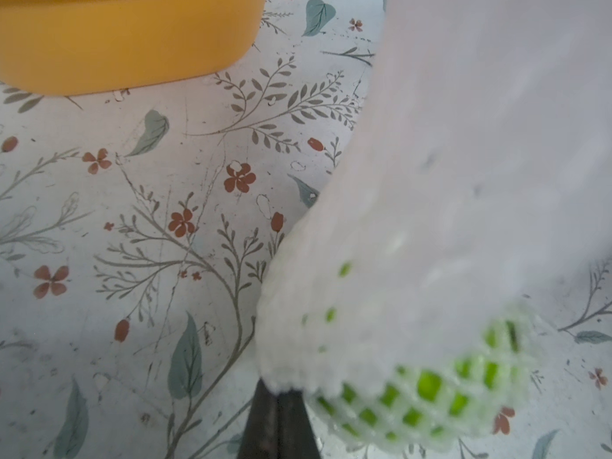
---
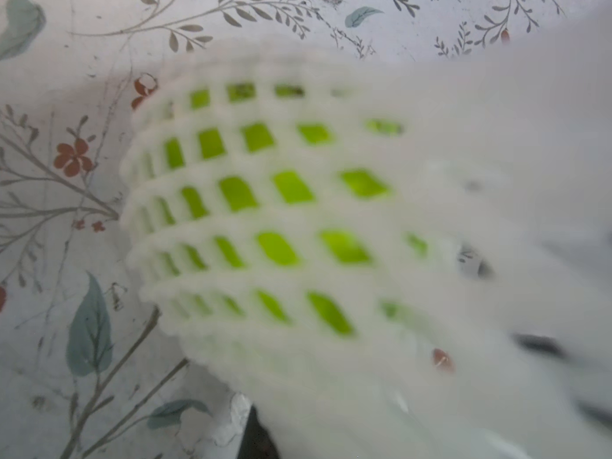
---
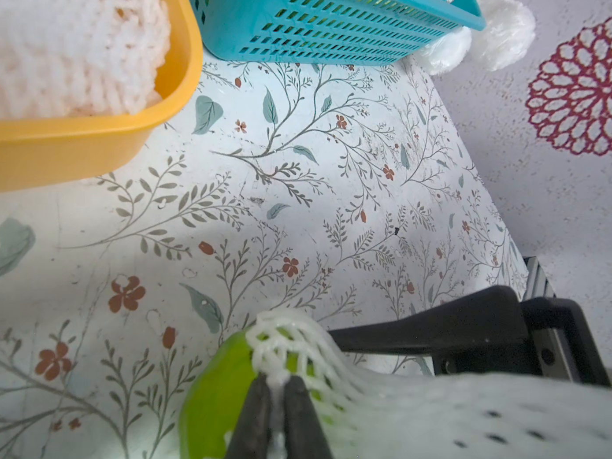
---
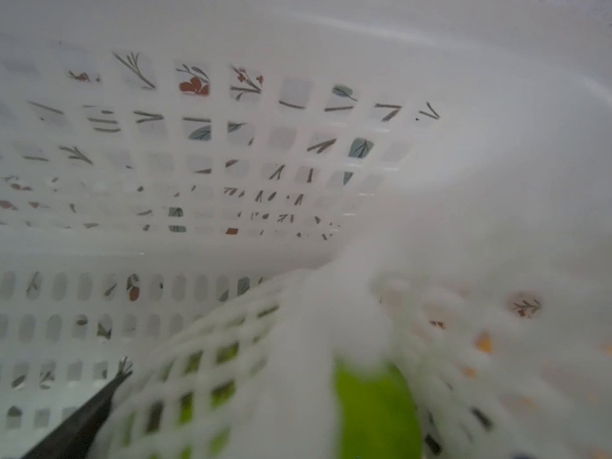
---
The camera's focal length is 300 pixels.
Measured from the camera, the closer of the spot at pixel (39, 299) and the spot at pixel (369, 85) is the spot at pixel (369, 85).
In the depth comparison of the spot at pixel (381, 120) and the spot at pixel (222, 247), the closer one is the spot at pixel (381, 120).
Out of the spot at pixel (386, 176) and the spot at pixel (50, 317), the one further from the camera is the spot at pixel (50, 317).
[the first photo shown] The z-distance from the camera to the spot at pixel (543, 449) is 15.1 centimetres.
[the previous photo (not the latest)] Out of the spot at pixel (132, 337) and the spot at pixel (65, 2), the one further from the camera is the spot at pixel (132, 337).
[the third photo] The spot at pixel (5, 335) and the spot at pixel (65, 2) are 11.7 centimetres apart.
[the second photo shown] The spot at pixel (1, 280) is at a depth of 8.7 centimetres.
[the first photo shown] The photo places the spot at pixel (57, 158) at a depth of 12.6 centimetres.
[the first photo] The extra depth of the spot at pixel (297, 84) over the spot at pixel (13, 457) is 7.1 centimetres.
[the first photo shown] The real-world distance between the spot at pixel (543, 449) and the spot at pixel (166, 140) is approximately 22.8 centimetres.
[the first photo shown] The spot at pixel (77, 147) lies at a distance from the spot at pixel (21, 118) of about 2.8 centimetres.
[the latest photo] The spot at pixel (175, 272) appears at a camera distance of 12.2 centimetres.
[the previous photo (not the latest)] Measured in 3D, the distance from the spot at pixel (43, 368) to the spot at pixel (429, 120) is 46.0 centimetres.
